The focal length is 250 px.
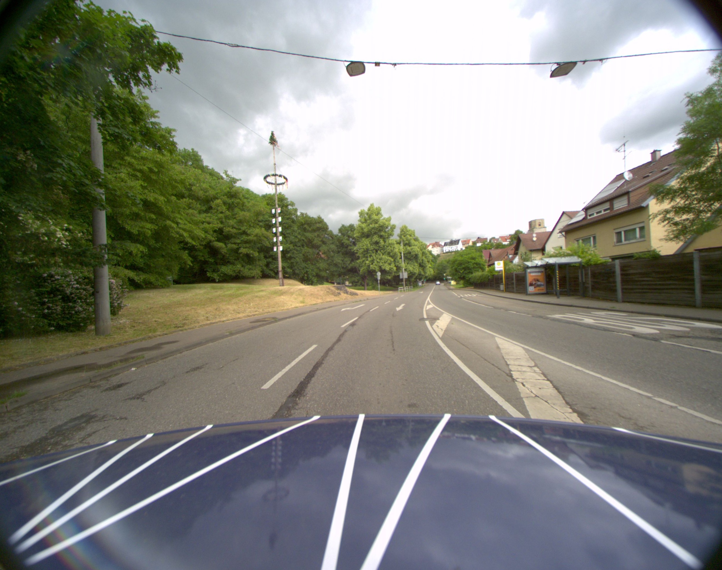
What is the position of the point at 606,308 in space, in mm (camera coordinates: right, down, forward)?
(10965, 924, 11372)

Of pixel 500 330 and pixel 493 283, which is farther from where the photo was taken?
pixel 493 283

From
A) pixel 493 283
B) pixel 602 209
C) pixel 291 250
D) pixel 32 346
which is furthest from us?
pixel 291 250

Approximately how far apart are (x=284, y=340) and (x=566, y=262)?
62.7 ft

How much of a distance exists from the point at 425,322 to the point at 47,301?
1259cm

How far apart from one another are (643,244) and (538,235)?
29986 mm

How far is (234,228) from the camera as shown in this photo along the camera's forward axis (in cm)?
4036

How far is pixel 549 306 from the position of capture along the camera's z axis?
1435 cm

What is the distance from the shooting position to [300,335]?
8.91 metres

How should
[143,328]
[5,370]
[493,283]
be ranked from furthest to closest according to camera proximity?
[493,283] > [143,328] > [5,370]

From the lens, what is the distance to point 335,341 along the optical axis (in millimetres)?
7807

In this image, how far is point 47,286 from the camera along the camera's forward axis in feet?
25.2

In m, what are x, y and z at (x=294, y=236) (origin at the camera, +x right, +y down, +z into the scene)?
(-12.25, -9.07, 45.32)

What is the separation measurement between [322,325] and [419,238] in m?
62.0

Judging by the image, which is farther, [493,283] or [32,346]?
[493,283]

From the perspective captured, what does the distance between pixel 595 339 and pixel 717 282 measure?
632cm

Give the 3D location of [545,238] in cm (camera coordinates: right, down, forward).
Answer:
(3365, -899, 4652)

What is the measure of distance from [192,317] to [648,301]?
20210 millimetres

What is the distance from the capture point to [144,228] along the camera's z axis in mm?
16004

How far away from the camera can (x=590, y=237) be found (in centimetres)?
2603

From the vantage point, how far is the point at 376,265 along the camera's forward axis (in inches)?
1639

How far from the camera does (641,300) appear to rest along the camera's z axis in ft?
37.1

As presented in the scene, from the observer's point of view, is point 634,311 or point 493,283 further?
point 493,283
